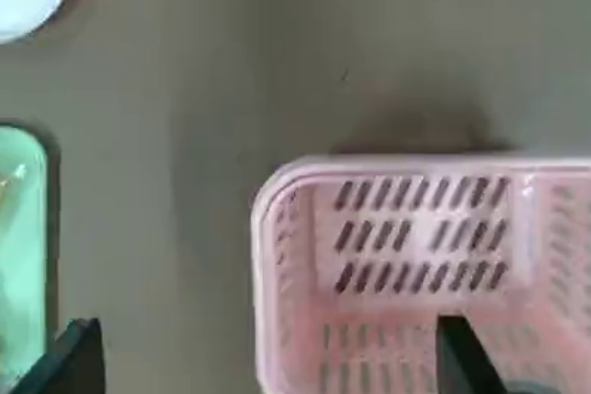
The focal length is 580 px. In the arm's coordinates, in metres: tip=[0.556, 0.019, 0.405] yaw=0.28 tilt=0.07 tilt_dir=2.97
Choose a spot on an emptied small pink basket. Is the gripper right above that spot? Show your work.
Emptied small pink basket: pixel (371, 246)
Going straight down, the gripper lands at: (317, 167)
Offset right in the image ~ 0.044 m
Offset up in the image ~ -0.102 m
Image right, in the arm's axes = (cos(yaw), sin(yaw)) = (cos(0.28), sin(0.28)) = (0.961, 0.276)
Image up, in the arm's axes = (-sin(yaw), cos(yaw)) = (-0.276, 0.961)
Move = offset right * image right + offset up * image up = 0.044 * (0.961, 0.276) + (-0.102) * (-0.276, 0.961) = (0.070, -0.086) m
New position = tip + move = (0.556, 0.019) + (0.070, -0.086) = (0.626, -0.067) m
Length of the move = sqrt(0.070**2 + (-0.086)**2) = 0.111 m
Lined up (within 0.02 m)? 0.111 >= 0.02, so no
